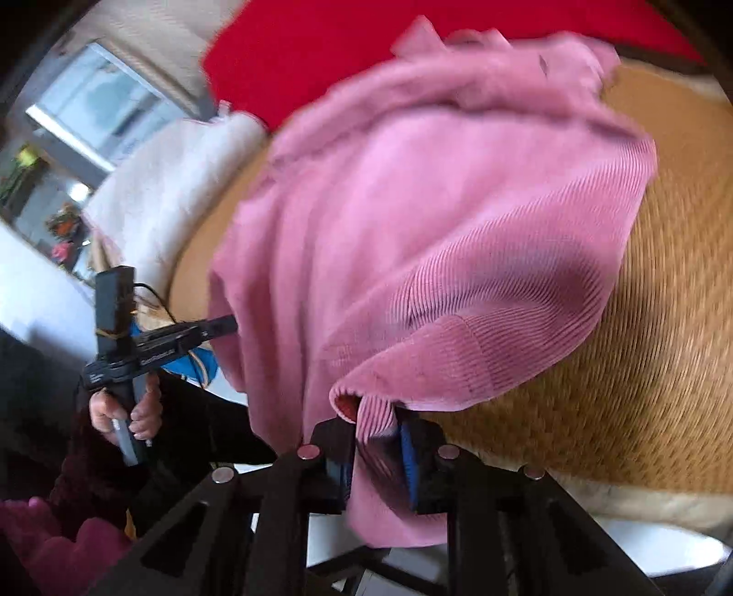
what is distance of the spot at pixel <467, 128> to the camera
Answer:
about 5.0 in
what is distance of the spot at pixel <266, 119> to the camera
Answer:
about 21.0 in
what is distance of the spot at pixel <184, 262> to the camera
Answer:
about 17.5 in
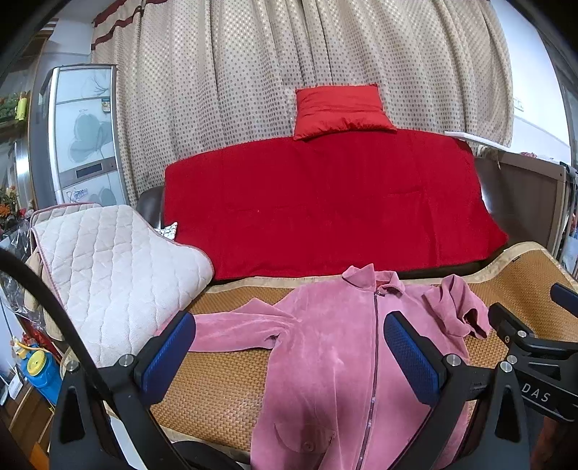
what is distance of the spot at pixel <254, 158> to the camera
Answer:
about 28.1 in
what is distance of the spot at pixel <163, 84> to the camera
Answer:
about 29.9 in
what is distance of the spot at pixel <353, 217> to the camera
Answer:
about 24.9 in
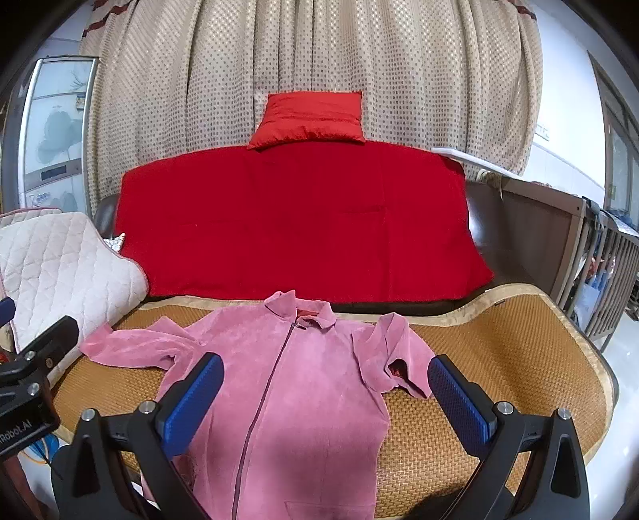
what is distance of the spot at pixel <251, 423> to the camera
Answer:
about 11.2 in
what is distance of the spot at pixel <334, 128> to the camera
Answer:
about 25.6 in
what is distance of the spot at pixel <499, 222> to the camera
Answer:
about 27.5 in
